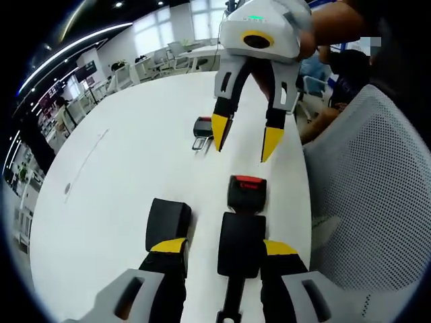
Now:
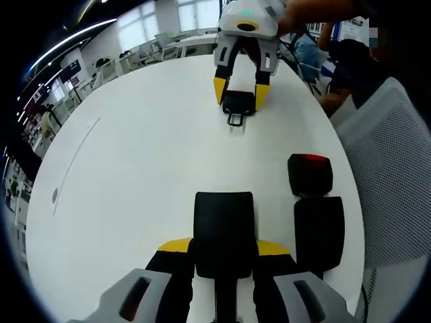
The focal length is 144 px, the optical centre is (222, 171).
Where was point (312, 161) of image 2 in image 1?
[246, 182]
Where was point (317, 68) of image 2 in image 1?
[323, 81]
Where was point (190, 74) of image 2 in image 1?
[183, 95]
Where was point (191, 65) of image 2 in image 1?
[187, 84]
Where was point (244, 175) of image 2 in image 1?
[194, 189]
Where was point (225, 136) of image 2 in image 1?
[190, 156]
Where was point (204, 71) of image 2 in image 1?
[195, 92]
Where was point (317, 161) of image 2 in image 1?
[250, 182]
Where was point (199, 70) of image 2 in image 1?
[191, 90]
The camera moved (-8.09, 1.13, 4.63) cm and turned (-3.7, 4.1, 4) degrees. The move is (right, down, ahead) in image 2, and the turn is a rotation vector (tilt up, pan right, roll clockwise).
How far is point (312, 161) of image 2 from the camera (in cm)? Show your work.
Match in image 1: (246, 182)
Lens distortion: too large to triangulate
Estimated depth ≈ 13.4 cm
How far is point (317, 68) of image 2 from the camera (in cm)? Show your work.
Match in image 1: (323, 81)
Lens distortion: too large to triangulate
Estimated depth ≈ 98.7 cm
